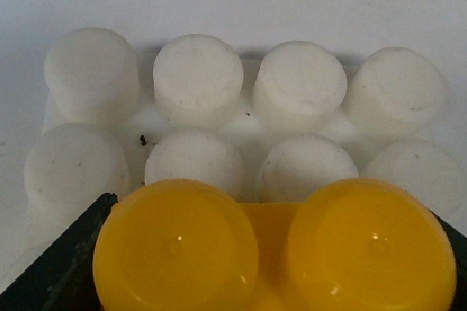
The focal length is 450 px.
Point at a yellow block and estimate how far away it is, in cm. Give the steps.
Position in the image: (337, 281)
Endpoints: (95, 274), (454, 274)
Apparent size = 454 - 95 = 359 px
Actual size ~ 5.3 cm
Depth = focal length * actual size / apparent size = 450 * 5.3 / 359 = 6.6 cm
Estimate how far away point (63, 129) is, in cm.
11.8
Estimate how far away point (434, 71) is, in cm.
13.8
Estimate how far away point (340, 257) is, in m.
0.07
